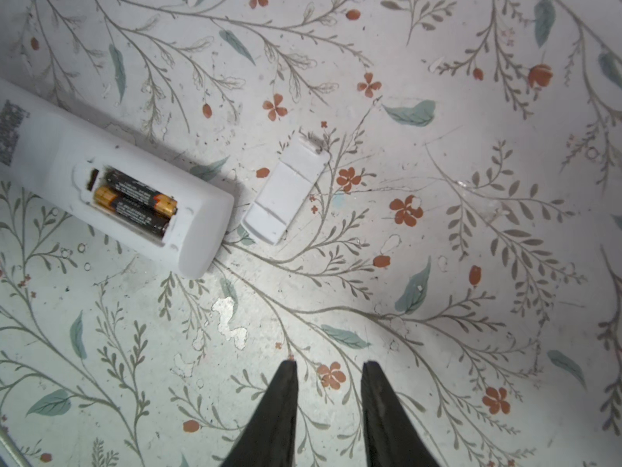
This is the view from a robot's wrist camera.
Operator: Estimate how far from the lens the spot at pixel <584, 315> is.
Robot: 0.123 metres
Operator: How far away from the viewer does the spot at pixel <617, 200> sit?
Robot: 0.119 metres
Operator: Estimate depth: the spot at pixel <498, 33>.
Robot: 0.128 metres
